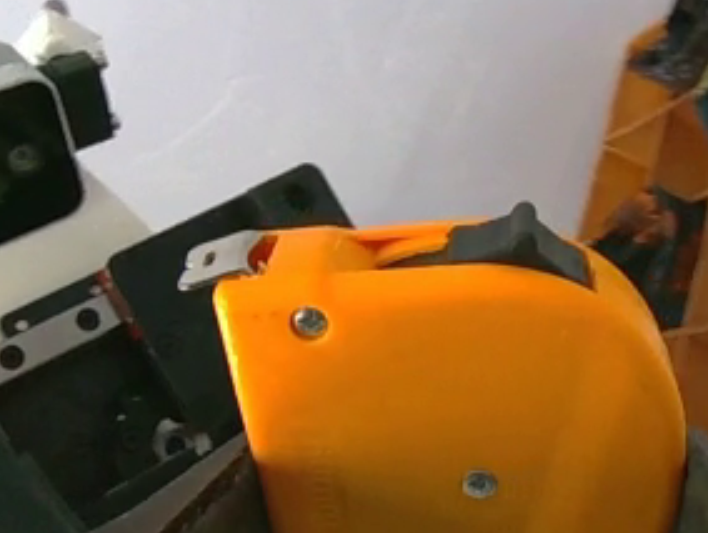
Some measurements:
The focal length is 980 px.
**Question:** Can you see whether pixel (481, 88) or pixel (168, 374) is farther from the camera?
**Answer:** Pixel (481, 88)

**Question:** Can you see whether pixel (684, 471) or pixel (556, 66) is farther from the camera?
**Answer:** Pixel (556, 66)

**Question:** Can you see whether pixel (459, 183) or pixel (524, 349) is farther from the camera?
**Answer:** Pixel (459, 183)

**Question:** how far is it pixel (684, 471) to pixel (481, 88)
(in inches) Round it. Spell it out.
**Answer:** Twenty-five inches

